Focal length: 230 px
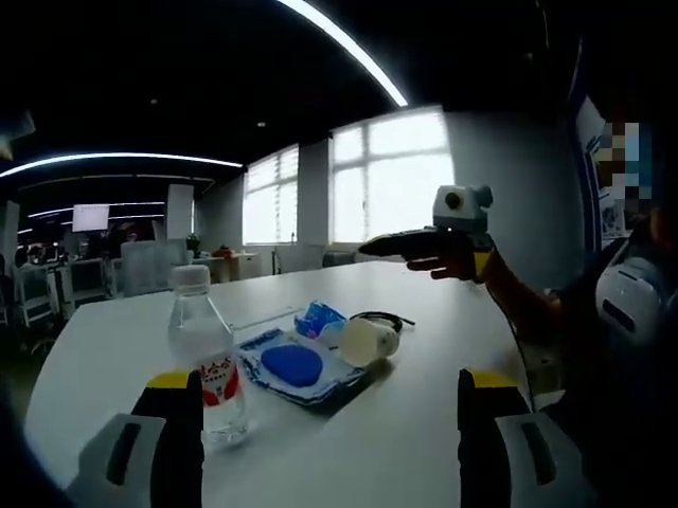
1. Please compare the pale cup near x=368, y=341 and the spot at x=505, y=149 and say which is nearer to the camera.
the pale cup near x=368, y=341
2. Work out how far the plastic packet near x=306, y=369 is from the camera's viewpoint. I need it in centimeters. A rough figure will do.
30 cm
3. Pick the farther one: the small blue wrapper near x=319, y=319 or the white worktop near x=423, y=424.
the small blue wrapper
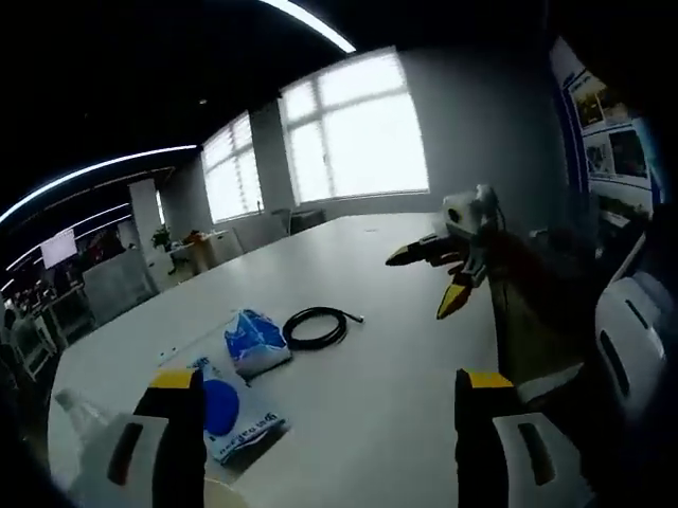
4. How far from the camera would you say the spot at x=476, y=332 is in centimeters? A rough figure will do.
33 cm
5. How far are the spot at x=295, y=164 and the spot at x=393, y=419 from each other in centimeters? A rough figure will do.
315 cm
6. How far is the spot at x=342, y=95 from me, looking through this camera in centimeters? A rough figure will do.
211 cm
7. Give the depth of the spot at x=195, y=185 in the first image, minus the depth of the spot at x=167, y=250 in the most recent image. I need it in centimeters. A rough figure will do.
255 cm
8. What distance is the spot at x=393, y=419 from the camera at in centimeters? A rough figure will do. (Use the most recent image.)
22 cm
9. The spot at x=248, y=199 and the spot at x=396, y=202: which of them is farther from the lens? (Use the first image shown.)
the spot at x=248, y=199
